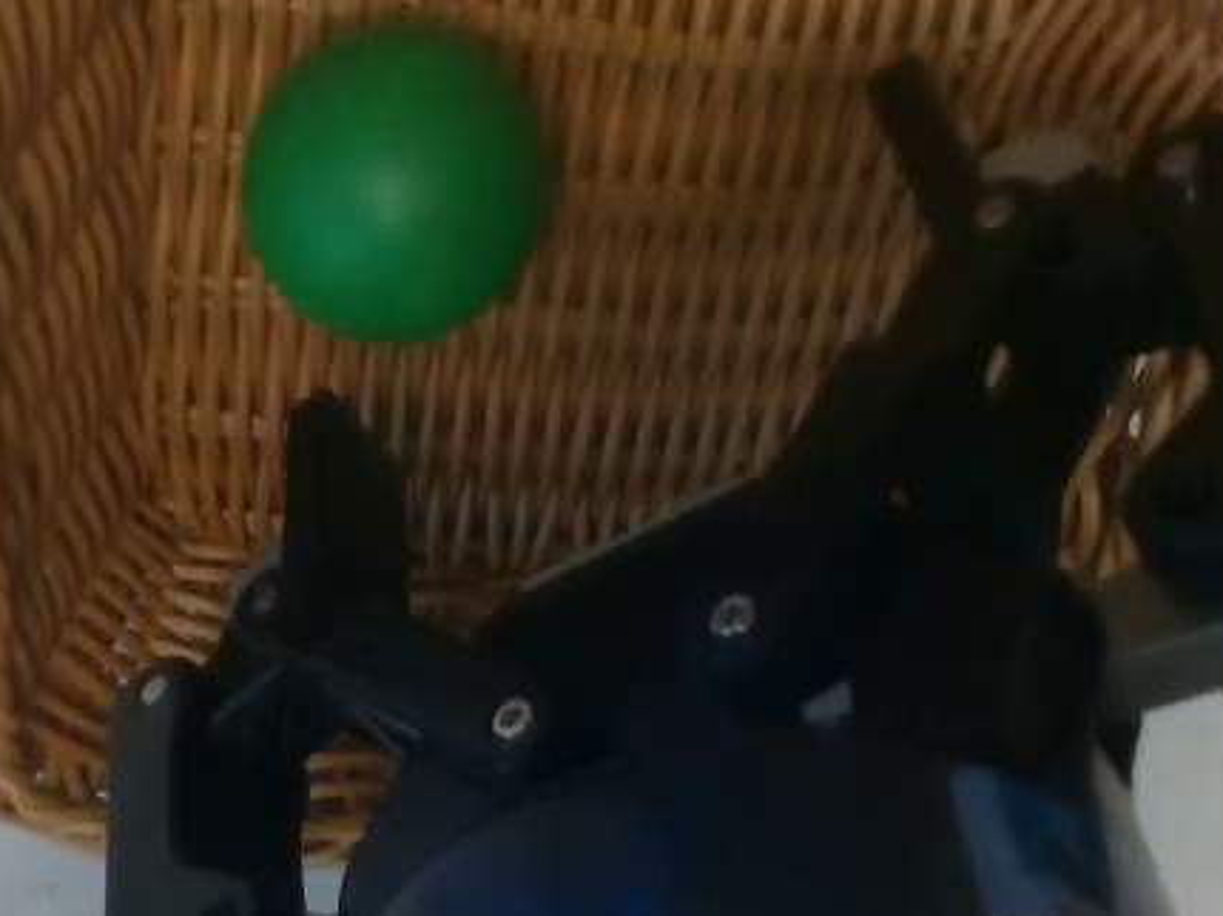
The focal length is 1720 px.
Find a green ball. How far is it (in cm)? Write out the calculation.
Pixel: (396, 180)
Endpoints: (265, 270), (527, 95)
Size in the image = sqrt((527 - 265)^2 + (270 - 95)^2) = 315 px
True size: about 4.5 cm
Depth = focal length * true size / size in the image = 1720 * 4.5 / 315 = 24.6 cm
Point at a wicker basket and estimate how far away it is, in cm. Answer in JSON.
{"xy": [35, 510], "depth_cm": 27.0}
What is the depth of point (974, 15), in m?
0.255
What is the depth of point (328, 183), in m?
0.239
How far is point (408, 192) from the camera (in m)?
0.238
